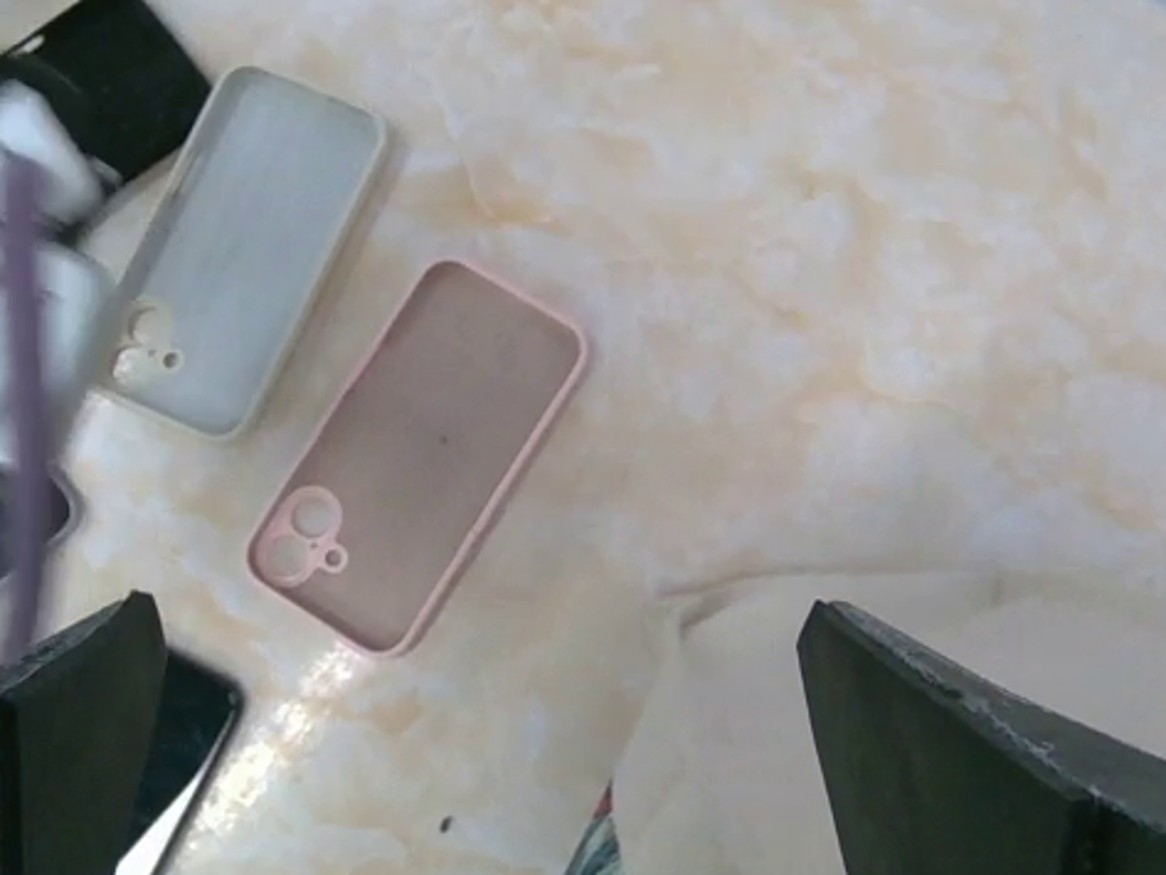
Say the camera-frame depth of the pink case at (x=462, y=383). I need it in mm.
It's 427 mm away.
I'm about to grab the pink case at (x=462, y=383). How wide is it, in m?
About 0.077 m.
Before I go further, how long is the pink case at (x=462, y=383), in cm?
I make the pink case at (x=462, y=383) about 15.1 cm.
